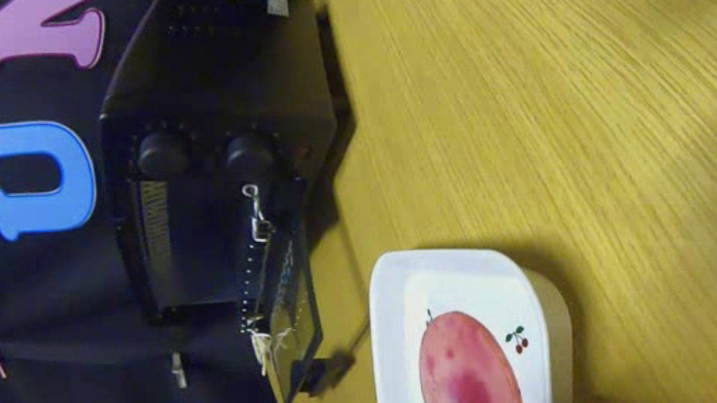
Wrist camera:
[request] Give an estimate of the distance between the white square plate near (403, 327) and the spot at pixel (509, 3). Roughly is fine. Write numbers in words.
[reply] Twenty centimetres.
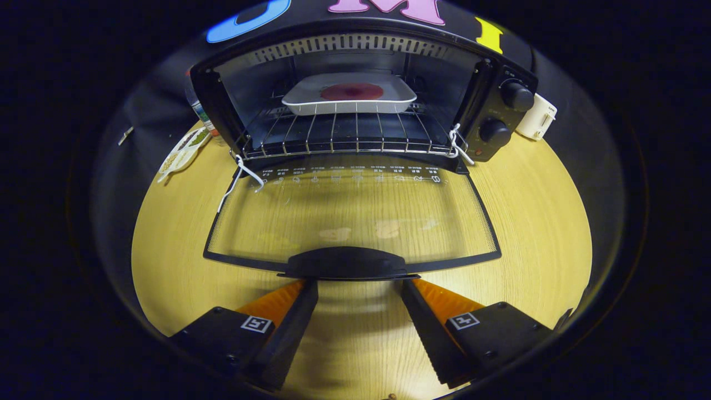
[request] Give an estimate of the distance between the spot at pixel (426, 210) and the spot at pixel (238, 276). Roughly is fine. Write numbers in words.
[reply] Twenty-two centimetres.
